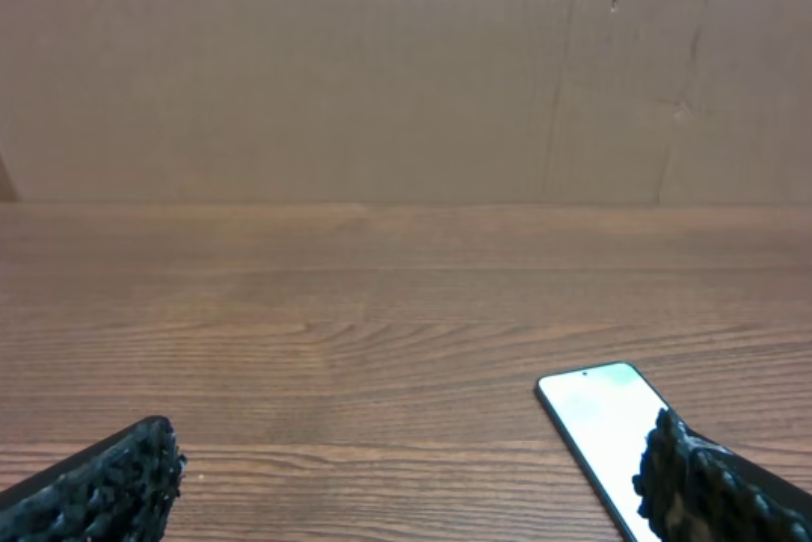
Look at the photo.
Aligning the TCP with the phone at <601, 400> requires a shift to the right.
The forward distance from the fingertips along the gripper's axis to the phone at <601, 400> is 179 mm.
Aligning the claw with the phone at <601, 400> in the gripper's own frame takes 119 mm to the right and 144 mm down.
